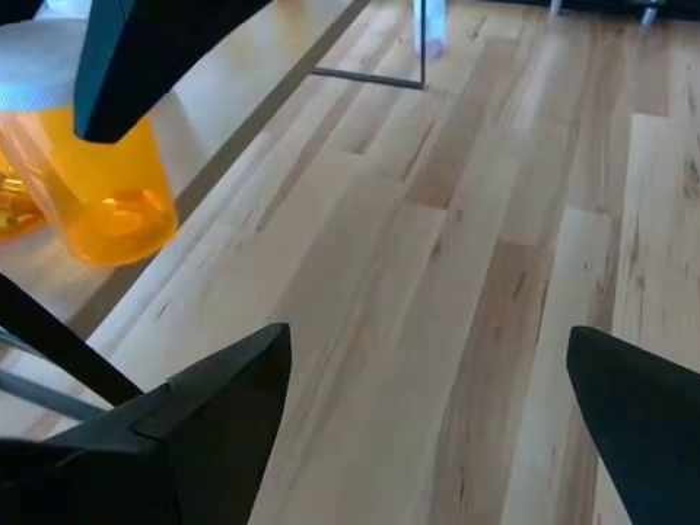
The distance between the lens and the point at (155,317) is thirty-five centimetres.
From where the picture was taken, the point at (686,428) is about seven centimetres away.
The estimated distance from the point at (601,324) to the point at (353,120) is thirty centimetres.
